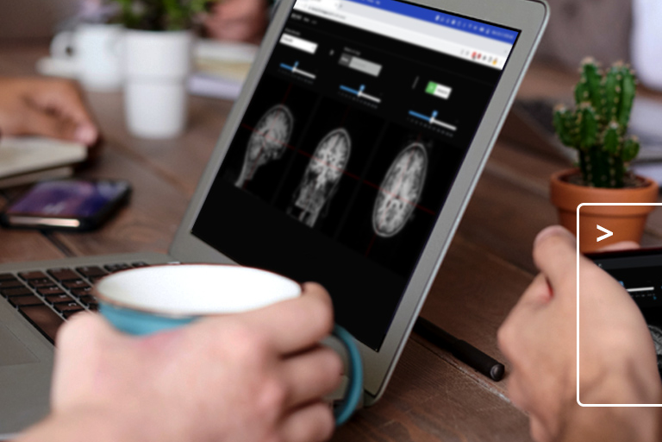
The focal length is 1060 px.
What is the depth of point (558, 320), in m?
0.469
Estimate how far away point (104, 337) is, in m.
0.423
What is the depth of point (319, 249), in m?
0.547
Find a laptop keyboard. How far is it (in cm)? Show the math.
Pixel: (54, 292)
Opposite edges: (1, 296), (146, 264)
Apparent size = √((146 - 1)² + (296 - 264)²) = 148 px
Physical size ≈ 8.0 cm
Distance from the camera = focal length × physical size / apparent size = 1060 × 8.0 / 148 = 57.3 cm
